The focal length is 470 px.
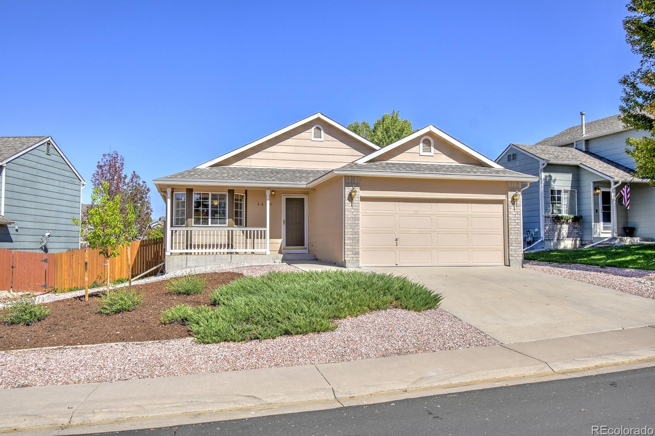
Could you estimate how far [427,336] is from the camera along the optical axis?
7647mm

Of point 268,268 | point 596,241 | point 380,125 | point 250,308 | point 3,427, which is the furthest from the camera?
point 380,125

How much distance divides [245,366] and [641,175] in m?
14.7

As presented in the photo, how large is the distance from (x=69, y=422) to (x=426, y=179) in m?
12.3

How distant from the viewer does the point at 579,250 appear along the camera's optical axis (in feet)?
64.8

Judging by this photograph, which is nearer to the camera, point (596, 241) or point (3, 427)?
point (3, 427)

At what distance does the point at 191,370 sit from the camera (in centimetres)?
624

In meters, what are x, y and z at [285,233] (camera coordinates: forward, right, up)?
(18.04, -1.63, -0.60)

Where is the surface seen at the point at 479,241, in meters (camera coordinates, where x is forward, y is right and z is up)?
(15.37, 5.01, -0.79)

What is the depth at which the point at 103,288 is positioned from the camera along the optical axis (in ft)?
46.6

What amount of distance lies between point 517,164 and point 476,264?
36.7 feet

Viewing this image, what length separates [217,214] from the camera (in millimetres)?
17576

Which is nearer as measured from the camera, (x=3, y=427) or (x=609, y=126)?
(x=3, y=427)

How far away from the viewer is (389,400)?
5.40 meters

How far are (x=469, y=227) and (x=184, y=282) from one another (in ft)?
30.7

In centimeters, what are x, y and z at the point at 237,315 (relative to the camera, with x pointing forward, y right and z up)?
(788, -152, -165)

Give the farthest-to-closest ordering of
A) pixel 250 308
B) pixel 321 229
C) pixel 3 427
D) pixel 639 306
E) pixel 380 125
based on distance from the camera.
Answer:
pixel 380 125 → pixel 321 229 → pixel 639 306 → pixel 250 308 → pixel 3 427

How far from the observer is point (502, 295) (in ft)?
34.9

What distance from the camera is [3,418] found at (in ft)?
15.9

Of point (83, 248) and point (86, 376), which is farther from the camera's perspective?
point (83, 248)

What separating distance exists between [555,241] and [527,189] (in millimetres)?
2933

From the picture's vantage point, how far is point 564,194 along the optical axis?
899 inches

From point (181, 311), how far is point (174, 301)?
1.56 m
